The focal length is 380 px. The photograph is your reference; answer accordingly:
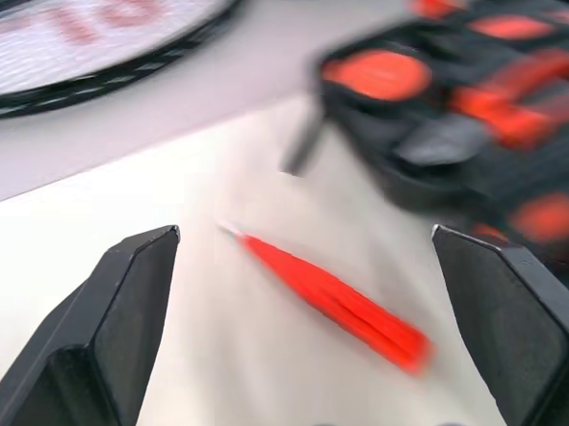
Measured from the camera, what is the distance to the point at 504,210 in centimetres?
17.5

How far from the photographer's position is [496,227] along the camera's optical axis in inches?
6.72

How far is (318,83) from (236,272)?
0.131 m

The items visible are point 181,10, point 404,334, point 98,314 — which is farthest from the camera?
point 181,10

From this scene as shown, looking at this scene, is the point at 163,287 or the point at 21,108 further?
the point at 21,108

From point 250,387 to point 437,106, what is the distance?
18.7 centimetres

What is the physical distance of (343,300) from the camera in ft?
0.577

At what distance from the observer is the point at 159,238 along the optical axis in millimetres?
87

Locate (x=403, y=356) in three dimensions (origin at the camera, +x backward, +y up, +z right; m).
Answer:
(-0.159, -0.060, 0.050)

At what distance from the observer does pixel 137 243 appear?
7.9 cm

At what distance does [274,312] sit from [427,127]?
135 millimetres

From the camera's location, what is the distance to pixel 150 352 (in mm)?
79

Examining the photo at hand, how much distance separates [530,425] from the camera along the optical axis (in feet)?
0.219

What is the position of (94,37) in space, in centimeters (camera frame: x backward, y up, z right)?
(-37.4, 17.7, -19.0)

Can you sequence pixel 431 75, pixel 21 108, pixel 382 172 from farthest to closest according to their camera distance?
pixel 21 108
pixel 431 75
pixel 382 172

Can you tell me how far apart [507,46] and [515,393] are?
25.4cm

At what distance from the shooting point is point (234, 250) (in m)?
0.208

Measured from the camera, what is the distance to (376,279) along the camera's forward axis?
0.185 meters

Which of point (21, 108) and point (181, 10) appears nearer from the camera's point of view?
point (21, 108)

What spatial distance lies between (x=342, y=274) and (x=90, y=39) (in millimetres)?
350

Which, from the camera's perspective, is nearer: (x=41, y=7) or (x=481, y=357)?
(x=481, y=357)

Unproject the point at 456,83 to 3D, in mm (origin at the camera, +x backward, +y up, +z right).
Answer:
(-237, 81, 107)
